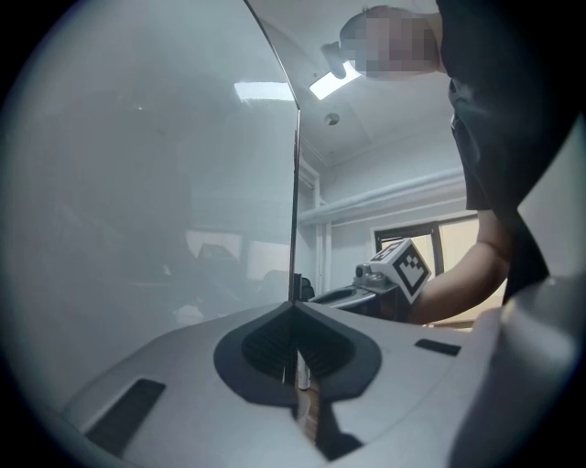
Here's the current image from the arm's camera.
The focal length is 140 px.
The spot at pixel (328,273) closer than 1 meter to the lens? No
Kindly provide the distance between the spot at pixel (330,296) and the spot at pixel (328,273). Roughly 2.12 meters in a straight line.
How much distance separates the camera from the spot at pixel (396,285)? Depth: 0.14 meters.
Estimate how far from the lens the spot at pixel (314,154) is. 2.29 meters from the camera.
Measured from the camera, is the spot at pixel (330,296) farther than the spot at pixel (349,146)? No
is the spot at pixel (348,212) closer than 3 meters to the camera Yes
